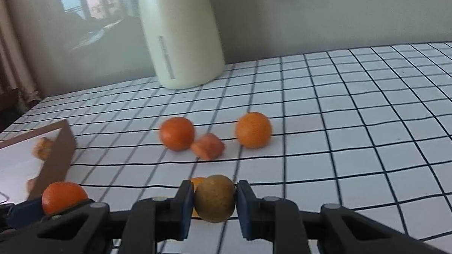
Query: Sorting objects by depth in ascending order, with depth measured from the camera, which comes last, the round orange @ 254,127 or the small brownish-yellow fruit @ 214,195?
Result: the round orange
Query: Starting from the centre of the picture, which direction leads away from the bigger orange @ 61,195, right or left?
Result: right
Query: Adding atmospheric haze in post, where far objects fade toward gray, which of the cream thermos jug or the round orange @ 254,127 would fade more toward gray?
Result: the cream thermos jug
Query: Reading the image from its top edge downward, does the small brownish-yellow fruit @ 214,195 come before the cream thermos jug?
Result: no
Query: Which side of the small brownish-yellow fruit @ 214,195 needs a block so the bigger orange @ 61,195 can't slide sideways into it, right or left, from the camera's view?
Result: left
